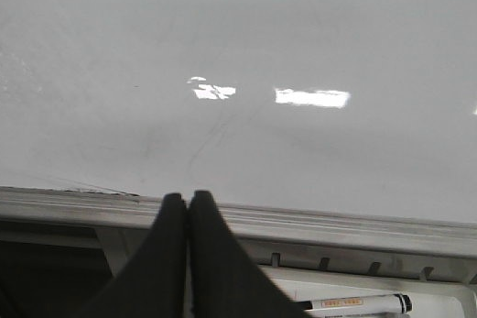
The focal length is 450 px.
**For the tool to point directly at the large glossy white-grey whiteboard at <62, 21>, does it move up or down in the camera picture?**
up

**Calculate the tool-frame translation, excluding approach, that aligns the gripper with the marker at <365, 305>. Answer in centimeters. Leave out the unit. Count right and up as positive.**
(15, -21)

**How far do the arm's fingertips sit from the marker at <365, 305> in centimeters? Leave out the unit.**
32

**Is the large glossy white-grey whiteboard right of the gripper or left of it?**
left

